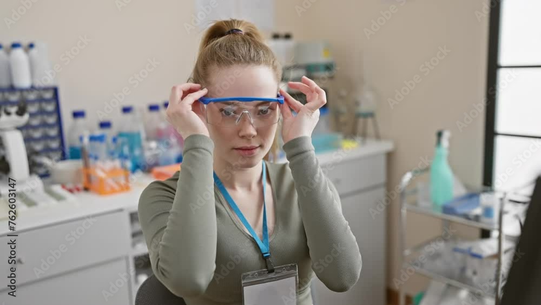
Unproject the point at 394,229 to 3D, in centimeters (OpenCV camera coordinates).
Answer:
(74, 46, 278)

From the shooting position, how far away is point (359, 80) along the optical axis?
2.80 metres

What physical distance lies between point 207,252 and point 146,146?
125cm

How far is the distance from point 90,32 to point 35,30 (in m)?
0.24

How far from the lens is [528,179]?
2.23 meters

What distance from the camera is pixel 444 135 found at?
218cm

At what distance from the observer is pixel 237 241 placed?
1.18 m

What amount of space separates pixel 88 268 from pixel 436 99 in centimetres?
185

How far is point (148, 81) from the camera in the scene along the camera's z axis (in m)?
2.44

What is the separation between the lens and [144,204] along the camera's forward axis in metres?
1.20

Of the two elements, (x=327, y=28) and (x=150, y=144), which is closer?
(x=150, y=144)

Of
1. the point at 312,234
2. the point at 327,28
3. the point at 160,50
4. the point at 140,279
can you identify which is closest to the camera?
the point at 312,234

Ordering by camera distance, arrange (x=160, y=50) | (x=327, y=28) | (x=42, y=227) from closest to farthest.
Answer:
(x=42, y=227) → (x=160, y=50) → (x=327, y=28)

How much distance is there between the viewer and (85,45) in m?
2.22

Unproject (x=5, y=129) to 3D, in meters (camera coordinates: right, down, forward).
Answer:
(-1.05, -0.09, 1.85)

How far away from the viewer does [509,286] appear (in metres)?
0.52

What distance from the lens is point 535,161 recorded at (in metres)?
2.14

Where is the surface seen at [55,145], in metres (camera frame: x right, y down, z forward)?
(-0.95, -0.03, 2.06)

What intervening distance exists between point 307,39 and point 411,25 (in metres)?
0.78

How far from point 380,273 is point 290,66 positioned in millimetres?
1315

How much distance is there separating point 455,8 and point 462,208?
976 millimetres

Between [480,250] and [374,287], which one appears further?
[374,287]
